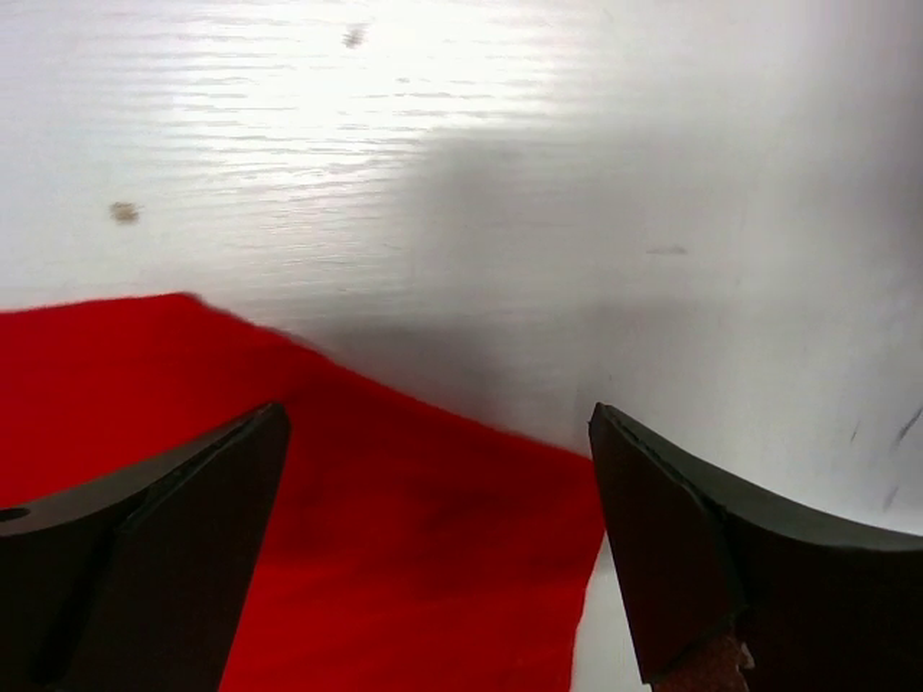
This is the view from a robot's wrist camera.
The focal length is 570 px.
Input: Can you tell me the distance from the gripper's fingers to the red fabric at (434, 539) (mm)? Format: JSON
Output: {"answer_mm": 51}
